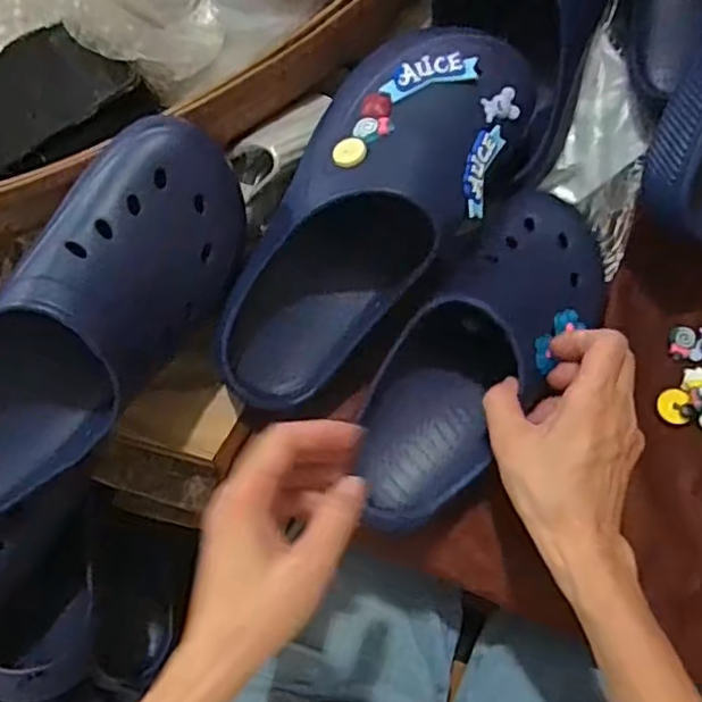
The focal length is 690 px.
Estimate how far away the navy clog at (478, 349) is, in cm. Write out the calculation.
Endpoints: (589, 229), (365, 520)
Actual size ≈ 24.1 cm
Size in pixels = √((589 - 365)² + (520 - 229)²) = 367 px
Depth = focal length · actual size / size in pixels = 690 · 24.1 / 367 = 45.3 cm
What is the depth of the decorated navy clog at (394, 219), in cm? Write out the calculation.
Endpoints: (480, 32), (261, 410)
Actual size ≈ 29.3 cm
Size in pixels = √((480 - 261)² + (410 - 32)²) = 437 px
Depth = focal length · actual size / size in pixels = 690 · 29.3 / 437 = 46.3 cm
